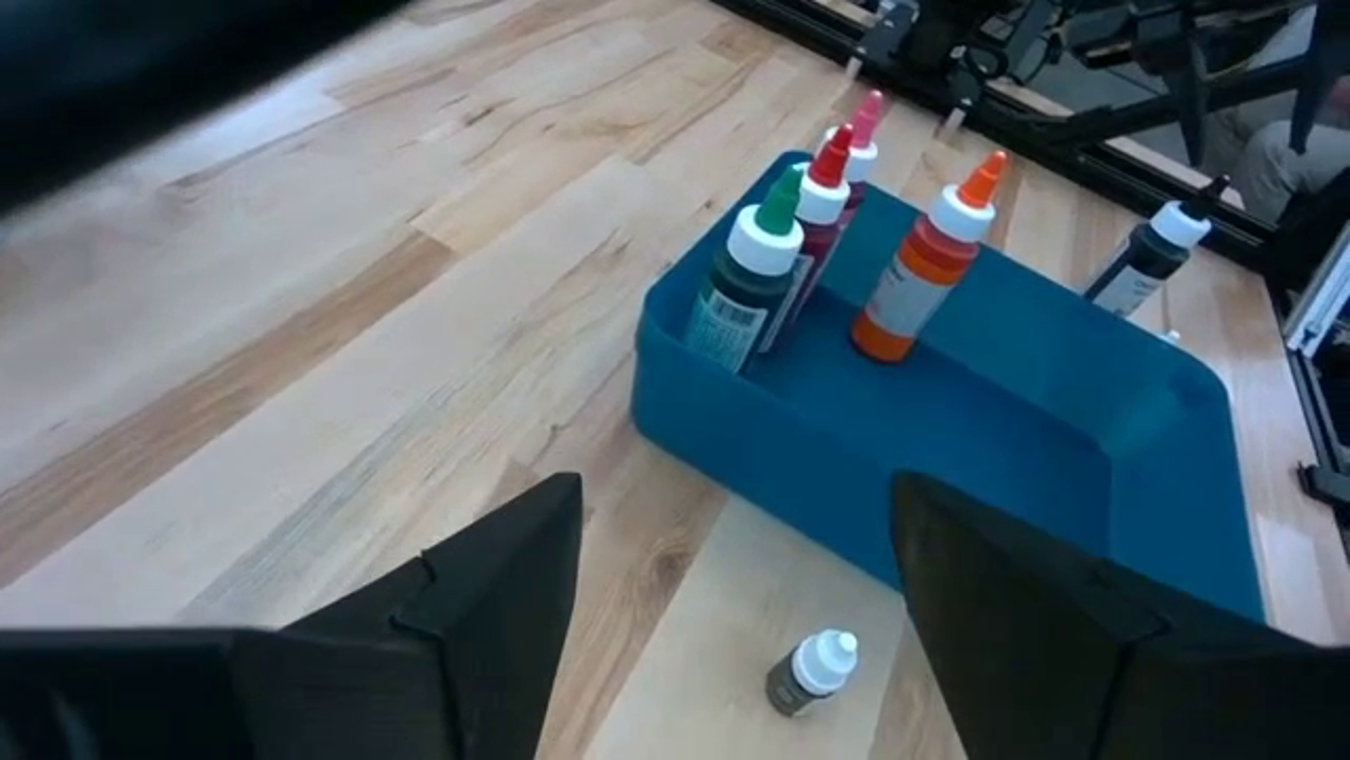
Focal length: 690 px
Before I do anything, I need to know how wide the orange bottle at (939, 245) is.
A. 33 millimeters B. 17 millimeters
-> A
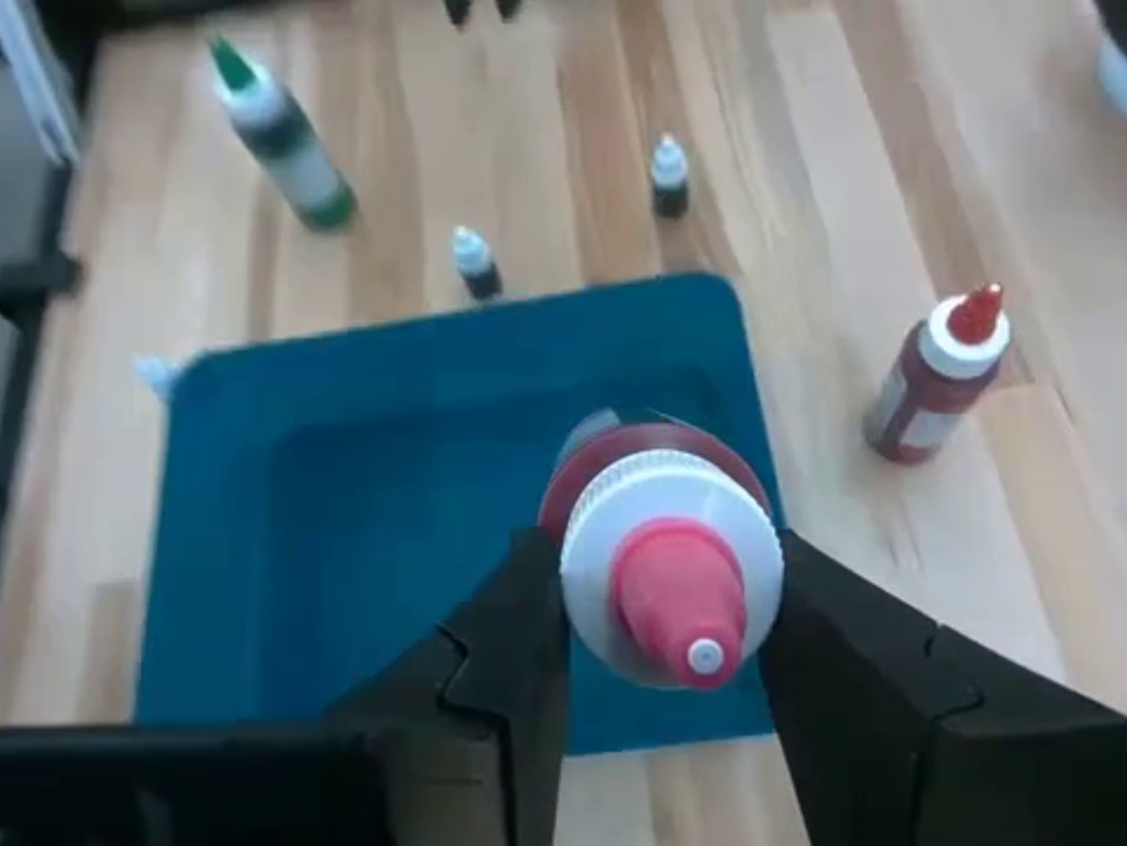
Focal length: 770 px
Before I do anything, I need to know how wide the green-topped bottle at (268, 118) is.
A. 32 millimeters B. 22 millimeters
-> A
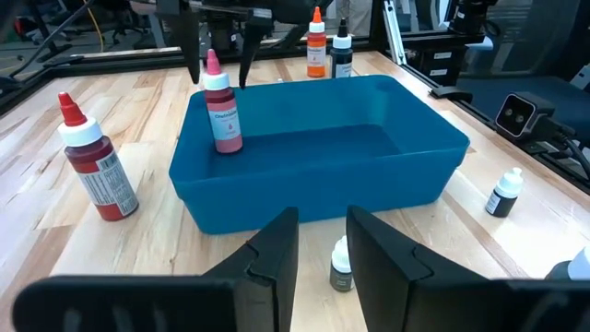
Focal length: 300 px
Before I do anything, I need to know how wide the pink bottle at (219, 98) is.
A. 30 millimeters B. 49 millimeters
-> A
